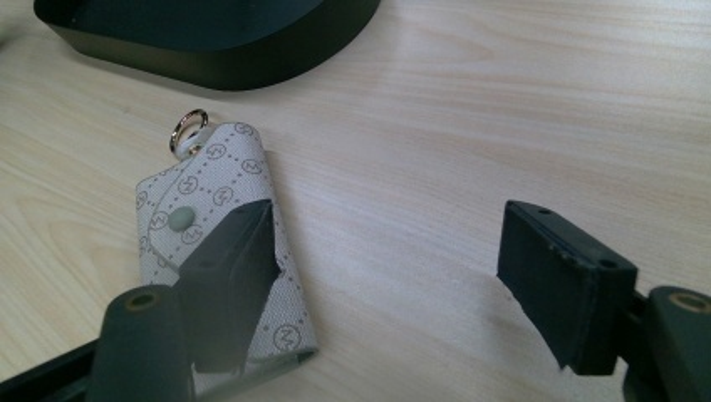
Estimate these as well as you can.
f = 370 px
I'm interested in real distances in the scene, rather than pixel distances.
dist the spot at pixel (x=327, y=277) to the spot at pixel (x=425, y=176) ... 5.8 centimetres
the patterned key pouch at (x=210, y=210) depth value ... 14.2 centimetres
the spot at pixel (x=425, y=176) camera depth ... 15.5 centimetres
